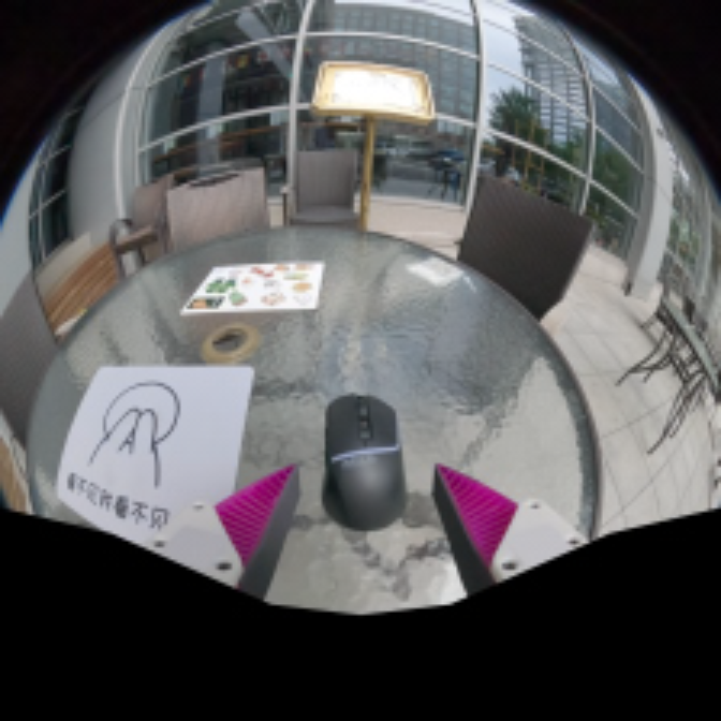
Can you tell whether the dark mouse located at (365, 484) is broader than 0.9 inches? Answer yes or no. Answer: Yes.
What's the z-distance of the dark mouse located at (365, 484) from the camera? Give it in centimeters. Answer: 17.7 centimeters.
